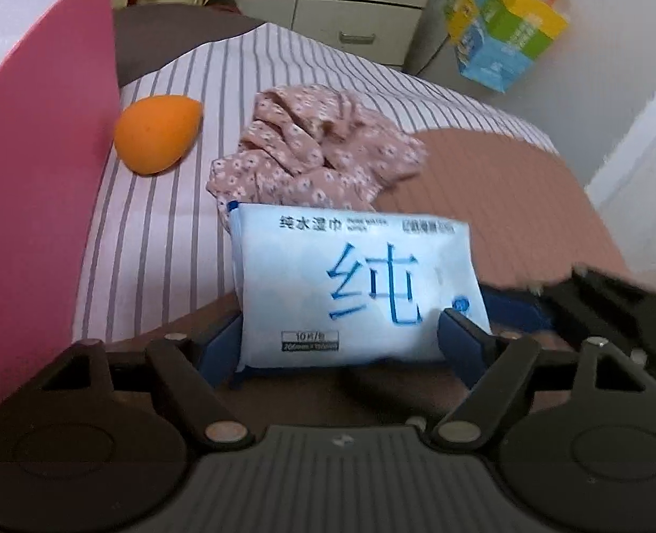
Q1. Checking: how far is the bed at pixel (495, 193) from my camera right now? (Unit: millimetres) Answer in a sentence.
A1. Along the camera's viewing axis, the bed at pixel (495, 193) is 257 millimetres out.

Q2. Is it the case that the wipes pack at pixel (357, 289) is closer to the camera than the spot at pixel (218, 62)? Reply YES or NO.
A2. YES

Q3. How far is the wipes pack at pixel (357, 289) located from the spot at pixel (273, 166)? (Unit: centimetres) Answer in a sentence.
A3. The segment joining the wipes pack at pixel (357, 289) and the spot at pixel (273, 166) has a length of 7.3 centimetres.

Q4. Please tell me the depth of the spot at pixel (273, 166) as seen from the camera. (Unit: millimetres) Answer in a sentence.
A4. Measured from the camera, the spot at pixel (273, 166) is 184 millimetres away.

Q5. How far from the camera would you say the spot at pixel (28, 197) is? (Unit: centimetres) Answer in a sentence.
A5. Along the camera's viewing axis, the spot at pixel (28, 197) is 10.1 centimetres out.

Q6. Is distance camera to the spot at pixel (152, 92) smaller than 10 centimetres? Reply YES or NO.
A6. NO

